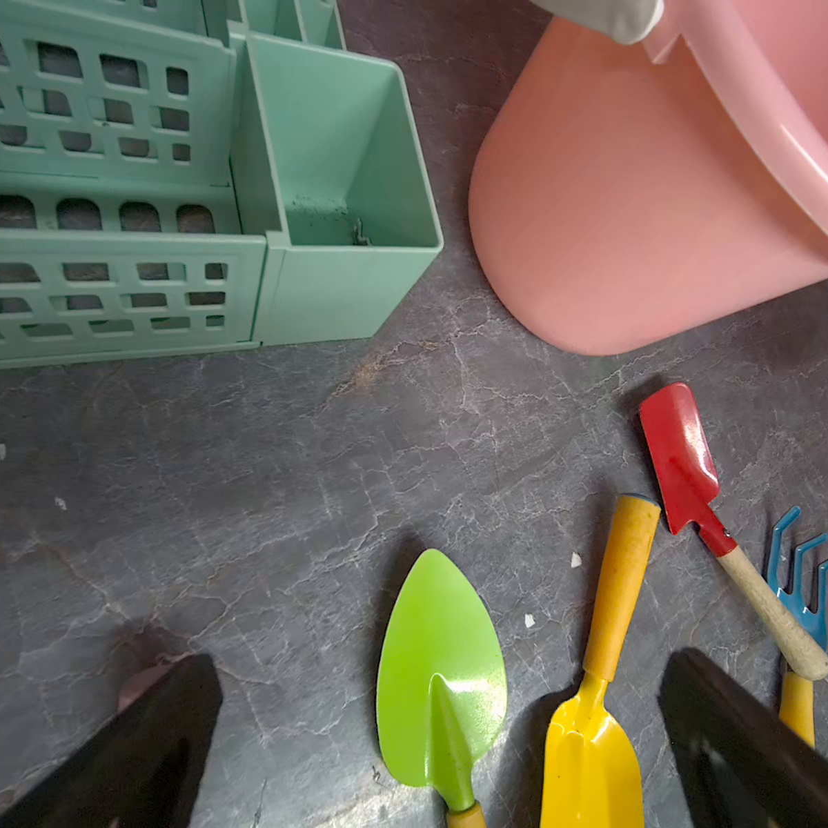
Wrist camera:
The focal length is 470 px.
When the red flat-bladed spade is dragged toward the photo's centre, which side of it leads, right or left? Answer in JSON.
Answer:
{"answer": "left"}
Is the right half of the image free of the red flat-bladed spade? Answer in JSON.
Answer:
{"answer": "no"}
